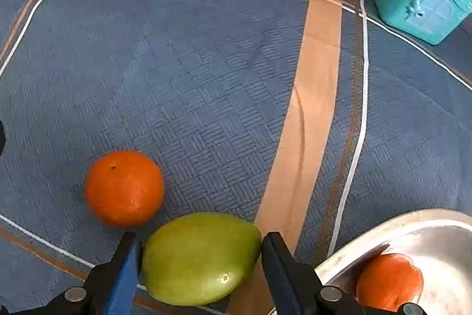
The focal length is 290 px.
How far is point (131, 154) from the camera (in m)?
0.13
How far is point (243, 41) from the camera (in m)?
0.16
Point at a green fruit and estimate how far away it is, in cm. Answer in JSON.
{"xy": [199, 256], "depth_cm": 10.5}
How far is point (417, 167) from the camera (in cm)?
14.0
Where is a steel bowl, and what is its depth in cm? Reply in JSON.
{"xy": [428, 237], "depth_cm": 11.5}
